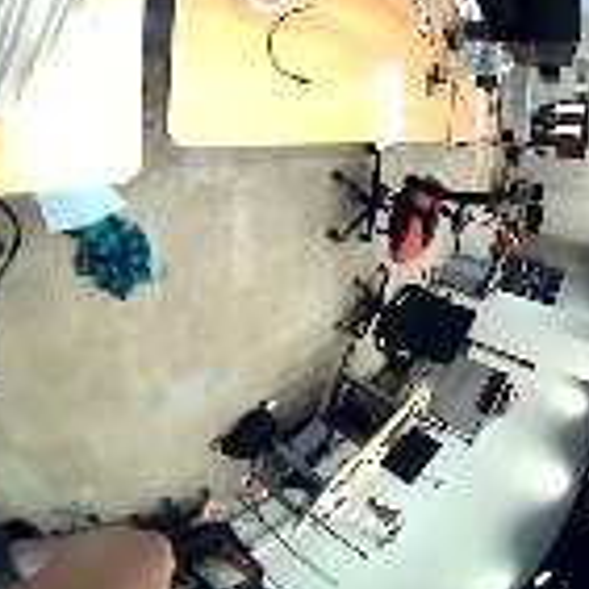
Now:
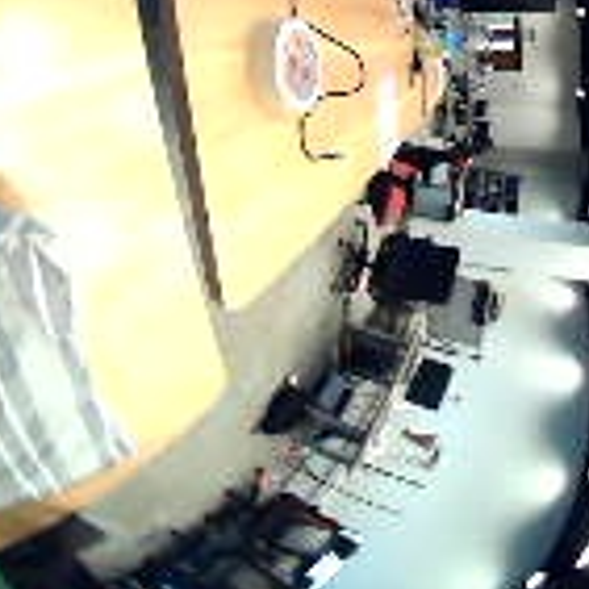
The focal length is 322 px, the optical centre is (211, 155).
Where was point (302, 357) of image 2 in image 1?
[288, 388]
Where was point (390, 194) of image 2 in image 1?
[408, 226]
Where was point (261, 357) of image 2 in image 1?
[241, 364]
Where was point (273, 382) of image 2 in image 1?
[249, 401]
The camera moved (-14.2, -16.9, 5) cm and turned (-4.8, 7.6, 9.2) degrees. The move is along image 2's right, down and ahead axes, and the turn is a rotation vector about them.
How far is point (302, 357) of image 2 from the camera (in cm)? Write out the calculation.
Match in image 1: (288, 388)
Lens distortion: too large to triangulate
Depth ≈ 205.7 cm
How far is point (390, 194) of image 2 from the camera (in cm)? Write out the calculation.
Match in image 1: (408, 226)
Lens distortion: too large to triangulate
Depth ≈ 174.5 cm
